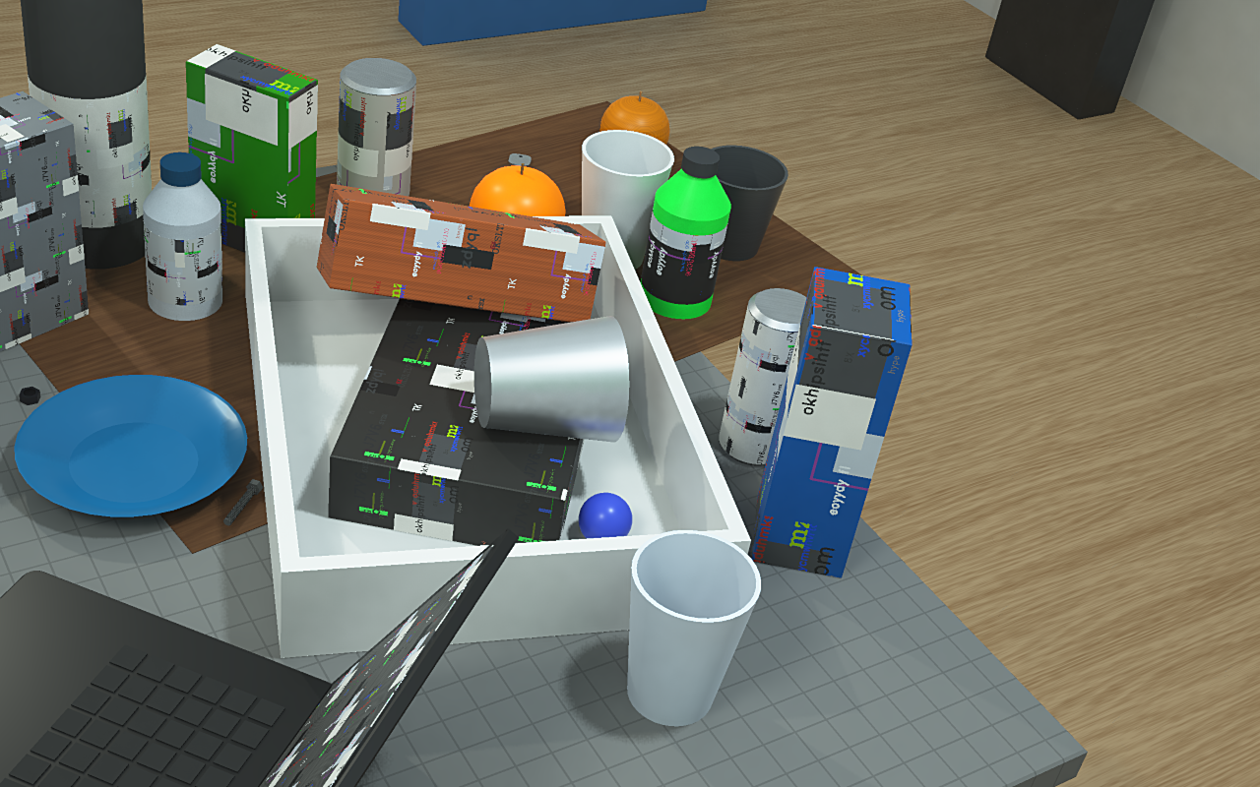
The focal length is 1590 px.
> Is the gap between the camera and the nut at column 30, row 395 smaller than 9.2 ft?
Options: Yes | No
Yes
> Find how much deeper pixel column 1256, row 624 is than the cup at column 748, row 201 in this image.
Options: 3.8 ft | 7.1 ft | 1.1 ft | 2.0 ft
3.8 ft
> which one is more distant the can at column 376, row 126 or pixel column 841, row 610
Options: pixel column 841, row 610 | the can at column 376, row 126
the can at column 376, row 126
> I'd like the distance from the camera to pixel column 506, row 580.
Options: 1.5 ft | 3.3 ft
3.3 ft
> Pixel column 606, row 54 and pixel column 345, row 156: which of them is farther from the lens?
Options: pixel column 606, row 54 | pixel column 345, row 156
pixel column 606, row 54
